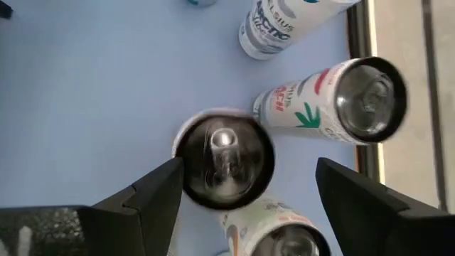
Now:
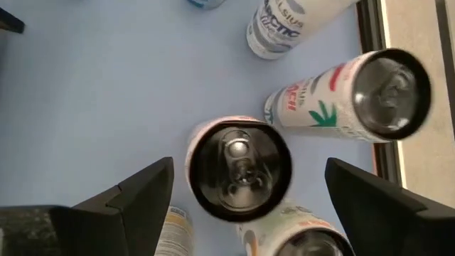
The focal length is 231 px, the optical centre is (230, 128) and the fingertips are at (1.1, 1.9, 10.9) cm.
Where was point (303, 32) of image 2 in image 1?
[294, 35]
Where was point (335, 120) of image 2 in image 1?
[318, 122]
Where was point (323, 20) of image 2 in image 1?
[313, 25]
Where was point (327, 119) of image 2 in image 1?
[311, 121]
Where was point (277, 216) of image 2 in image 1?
[259, 211]
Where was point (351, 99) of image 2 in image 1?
[334, 102]
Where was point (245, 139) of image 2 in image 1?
[231, 131]
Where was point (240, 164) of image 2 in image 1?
[225, 154]
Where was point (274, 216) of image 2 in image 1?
[256, 212]
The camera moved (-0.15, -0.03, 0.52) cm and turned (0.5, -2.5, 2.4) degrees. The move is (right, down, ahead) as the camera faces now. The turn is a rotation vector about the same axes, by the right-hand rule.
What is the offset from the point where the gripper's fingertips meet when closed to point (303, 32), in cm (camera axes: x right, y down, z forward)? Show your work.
In image 1: (294, 35)
Lens distortion: small
Without the rotation = (294, 35) rotated by (-0.5, 2.5, -2.4) degrees = (301, 33)
Parallax in x = 301 - 303 = -2 px, too small to triangulate
Estimated depth ~ 19.3 cm
Right of the camera = (x - centre x) * depth / focal length = (303 - 230) * 19.3 / 231 = 6.1 cm
Down from the camera = (y - centre y) * depth / focal length = (32 - 128) * 19.3 / 231 = -8.0 cm
From the fingertips = (right, down, depth) - fingertips = (6.1, -8.0, 19.3) - (1.1, 1.9, 10.9) = (5.0, -9.9, 8.4) cm
Would the fingertips close on that exact spot? no
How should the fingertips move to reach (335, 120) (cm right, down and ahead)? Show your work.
In image 1: (318, 122)
Lens distortion: small
Without the rotation = (318, 122) rotated by (-0.5, 2.5, -2.4) degrees = (329, 120)
Parallax in x = 329 - 335 = -6 px, too small to triangulate
Estimated depth ~ 15.0 cm
Right of the camera = (x - centre x) * depth / focal length = (335 - 230) * 15.0 / 231 = 6.8 cm
Down from the camera = (y - centre y) * depth / focal length = (120 - 128) * 15.0 / 231 = -0.5 cm
From the fingertips = (right, down, depth) - fingertips = (6.8, -0.5, 15.0) - (1.1, 1.9, 10.9) = (5.7, -2.4, 4.1) cm
Would the fingertips close on that exact spot? no
